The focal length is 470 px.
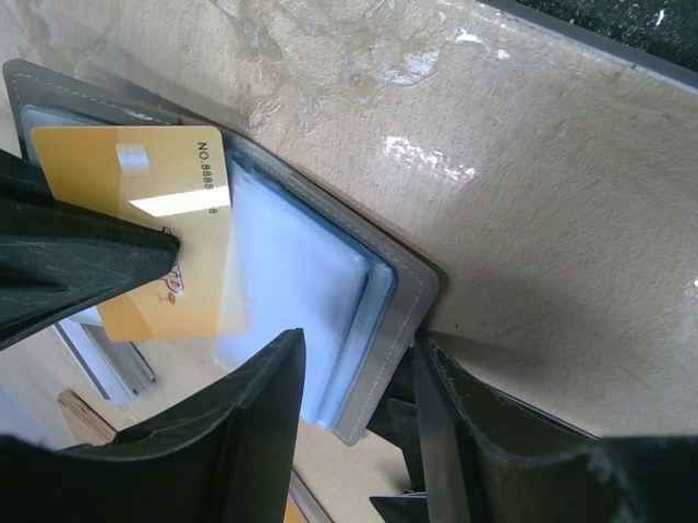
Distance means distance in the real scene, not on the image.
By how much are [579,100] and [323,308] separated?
9.7 cm

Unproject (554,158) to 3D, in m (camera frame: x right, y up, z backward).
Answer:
(0.045, 0.023, -0.100)

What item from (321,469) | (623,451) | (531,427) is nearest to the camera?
(623,451)

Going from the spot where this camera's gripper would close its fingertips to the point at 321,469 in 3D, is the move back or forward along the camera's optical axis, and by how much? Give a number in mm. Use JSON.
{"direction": "forward", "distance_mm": 86}

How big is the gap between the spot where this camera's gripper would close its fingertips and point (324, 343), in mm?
19

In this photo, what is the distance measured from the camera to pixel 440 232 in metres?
0.127

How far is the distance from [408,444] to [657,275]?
11.4 centimetres

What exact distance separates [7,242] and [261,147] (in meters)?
0.076

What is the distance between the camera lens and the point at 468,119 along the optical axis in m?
0.108

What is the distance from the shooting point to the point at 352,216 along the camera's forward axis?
0.464 ft

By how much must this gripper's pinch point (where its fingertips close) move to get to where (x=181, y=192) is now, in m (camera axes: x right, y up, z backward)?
(-0.057, 0.048, -0.008)

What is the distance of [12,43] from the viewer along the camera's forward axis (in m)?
0.222

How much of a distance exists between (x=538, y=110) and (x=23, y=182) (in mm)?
154

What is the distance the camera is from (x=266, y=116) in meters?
0.147

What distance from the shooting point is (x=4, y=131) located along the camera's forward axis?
10.75 inches

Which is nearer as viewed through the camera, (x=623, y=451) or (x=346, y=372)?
(x=623, y=451)

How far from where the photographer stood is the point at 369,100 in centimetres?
12.2

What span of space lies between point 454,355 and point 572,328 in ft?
0.130

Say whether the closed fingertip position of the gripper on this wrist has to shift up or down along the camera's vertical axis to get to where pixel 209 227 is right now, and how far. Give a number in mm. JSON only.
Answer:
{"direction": "up", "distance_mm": 37}

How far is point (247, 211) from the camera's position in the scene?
15.8 centimetres

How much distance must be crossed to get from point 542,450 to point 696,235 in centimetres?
6.0

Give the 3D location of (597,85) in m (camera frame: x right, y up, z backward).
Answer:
(0.049, 0.035, -0.088)

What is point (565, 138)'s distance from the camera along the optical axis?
9.6cm

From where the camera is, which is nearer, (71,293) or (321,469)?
(71,293)

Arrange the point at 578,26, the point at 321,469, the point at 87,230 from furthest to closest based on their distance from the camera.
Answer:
the point at 321,469 → the point at 87,230 → the point at 578,26

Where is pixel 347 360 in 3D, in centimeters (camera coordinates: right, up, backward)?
(0.0, -3.4, -16.1)

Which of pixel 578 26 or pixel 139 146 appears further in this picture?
pixel 139 146
